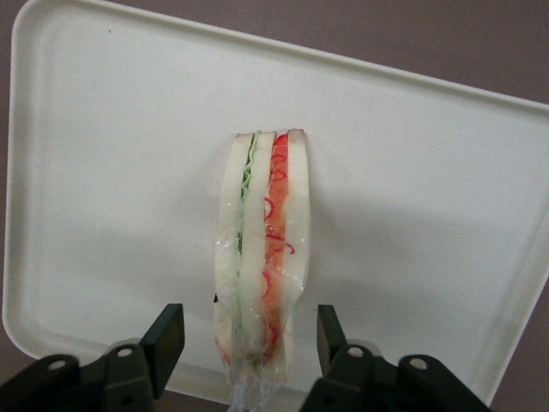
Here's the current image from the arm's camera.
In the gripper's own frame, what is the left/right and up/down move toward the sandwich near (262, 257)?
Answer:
0.5cm to the right / 2.8cm up
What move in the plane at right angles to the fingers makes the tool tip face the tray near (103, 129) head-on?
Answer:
10.8cm to the left / 9.6cm up
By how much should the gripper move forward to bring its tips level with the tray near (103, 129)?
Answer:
8.4cm
